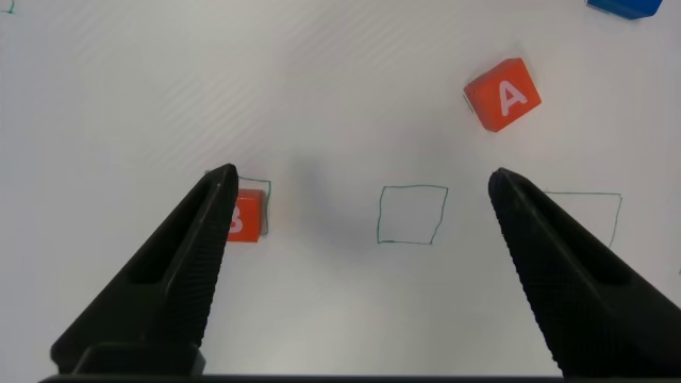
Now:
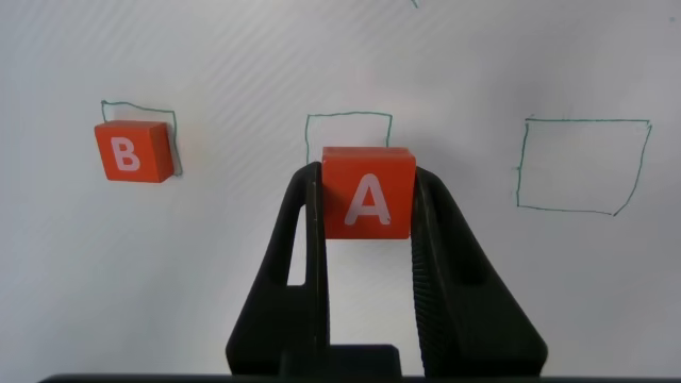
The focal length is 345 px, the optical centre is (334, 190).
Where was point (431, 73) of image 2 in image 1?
[478, 159]
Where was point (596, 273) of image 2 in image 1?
hidden
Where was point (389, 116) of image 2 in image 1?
[446, 188]
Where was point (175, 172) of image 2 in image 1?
[262, 232]
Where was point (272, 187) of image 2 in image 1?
[346, 243]
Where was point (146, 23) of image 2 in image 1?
[261, 112]
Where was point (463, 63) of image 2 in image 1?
[500, 152]
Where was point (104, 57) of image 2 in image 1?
[217, 136]
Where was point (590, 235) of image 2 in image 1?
hidden
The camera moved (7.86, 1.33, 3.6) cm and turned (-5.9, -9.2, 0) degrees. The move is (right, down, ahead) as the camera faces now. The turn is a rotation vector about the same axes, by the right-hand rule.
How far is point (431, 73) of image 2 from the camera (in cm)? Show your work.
Same point in image 1: (478, 159)
Lens distortion: small
Without the rotation = (478, 159) rotated by (5.9, 9.2, 0) degrees = (551, 118)
Disparity in x = 551 - 431 = 120 px
Pixels from centre = 551 - 334 = 217 px
Depth = (focal length × move right - pixels from centre × move ahead) / disparity = (345 × 7.86 - 217 × 3.6) / 120 = (2711.7 - 781.2) / 120 = 1930.5 / 120 = 16.1 cm
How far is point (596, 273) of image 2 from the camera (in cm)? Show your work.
Same point in image 1: hidden, so can't triangulate
Estimated depth ≈ 19.4 cm
